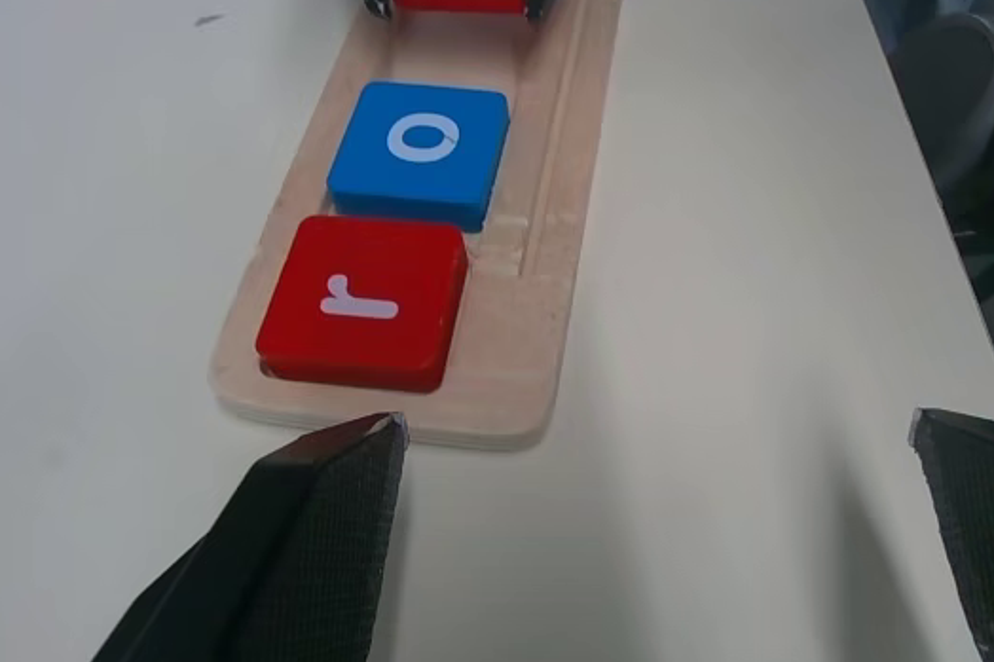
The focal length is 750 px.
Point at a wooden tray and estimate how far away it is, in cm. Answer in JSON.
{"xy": [494, 403], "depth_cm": 12.7}
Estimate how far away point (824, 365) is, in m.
0.140
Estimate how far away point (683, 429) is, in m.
0.132
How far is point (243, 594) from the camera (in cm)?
6.2
